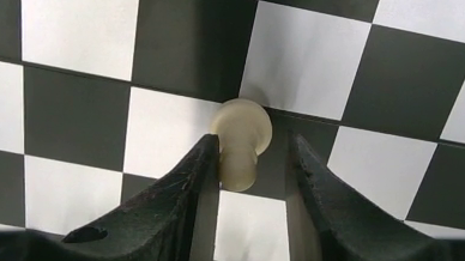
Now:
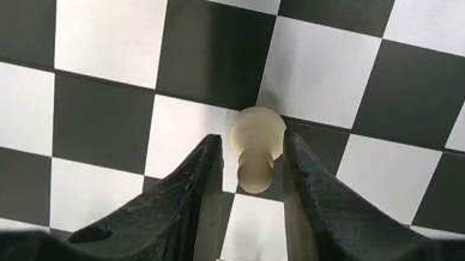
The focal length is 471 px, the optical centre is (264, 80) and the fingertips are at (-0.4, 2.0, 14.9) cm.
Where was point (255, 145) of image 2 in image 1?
[238, 140]
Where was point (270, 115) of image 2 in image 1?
[253, 107]
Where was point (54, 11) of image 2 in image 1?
out of view
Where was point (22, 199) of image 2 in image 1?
out of view
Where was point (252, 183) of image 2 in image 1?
[236, 179]
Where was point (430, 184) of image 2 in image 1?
[425, 178]
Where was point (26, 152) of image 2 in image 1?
out of view
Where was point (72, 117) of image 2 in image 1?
[44, 113]
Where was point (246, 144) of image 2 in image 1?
[228, 138]
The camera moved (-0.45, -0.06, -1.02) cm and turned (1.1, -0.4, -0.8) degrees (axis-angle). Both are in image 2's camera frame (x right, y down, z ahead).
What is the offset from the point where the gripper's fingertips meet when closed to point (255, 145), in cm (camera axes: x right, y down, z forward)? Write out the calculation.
Same point in image 1: (238, 140)
Lens distortion: small
Without the rotation = (238, 140) rotated by (-1.1, 0.4, 0.8) degrees = (240, 149)
Disparity in x = 240 - 255 = -15 px
Pixels from centre = 240 - 264 = -24 px
Depth = (focal length * move right - pixels from centre * move ahead) / disparity = (471 * (-0.45) - (-24) * (-1.02)) / (-15) = (-211.95 - 24.48) / (-15) = -236.43 / (-15) = 15.8 cm
Right of the camera = (x - centre x) * depth / focal length = (255 - 264) * 15.8 / 471 = -0.3 cm
Down from the camera = (y - centre y) * depth / focal length = (145 - 80) * 15.8 / 471 = 2.2 cm
Offset = (right, down, depth) - fingertips = (-0.3, 2.2, 15.8) - (-0.4, 2.0, 14.9) = (0.1, 0.2, 0.9) cm
Between the fingers? yes
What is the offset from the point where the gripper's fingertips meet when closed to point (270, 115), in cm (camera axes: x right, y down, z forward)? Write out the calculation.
Same point in image 1: (253, 107)
Lens distortion: small
Without the rotation = (253, 107) rotated by (-1.1, 0.4, 0.8) degrees = (256, 116)
Disparity in x = 256 - 270 = -14 px
Pixels from centre = 256 - 264 = -8 px
Depth = (focal length * move right - pixels from centre * move ahead) / disparity = (471 * (-0.45) - (-8) * (-1.02)) / (-14) = (-211.95 - 8.16) / (-14) = -220.11 / (-14) = 15.7 cm
Right of the camera = (x - centre x) * depth / focal length = (270 - 264) * 15.7 / 471 = 0.2 cm
Down from the camera = (y - centre y) * depth / focal length = (115 - 80) * 15.7 / 471 = 1.2 cm
Offset = (right, down, depth) - fingertips = (0.2, 1.2, 15.7) - (-0.4, 2.0, 14.9) = (0.6, -0.8, 0.8) cm
Between the fingers? maybe
